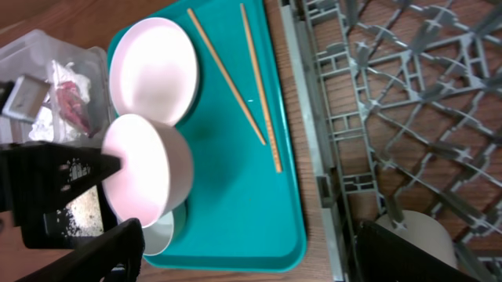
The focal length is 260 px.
Between the chopstick located at [206, 41] and the white bowl located at [147, 188], the end effector is closest to the white bowl.
The estimated depth of the grey dish rack located at [433, 77] from the camera is 261 millimetres.
To center the grey dish rack located at [433, 77] on the tool axis, the gripper moves 190 millimetres to the right and 22 millimetres up.
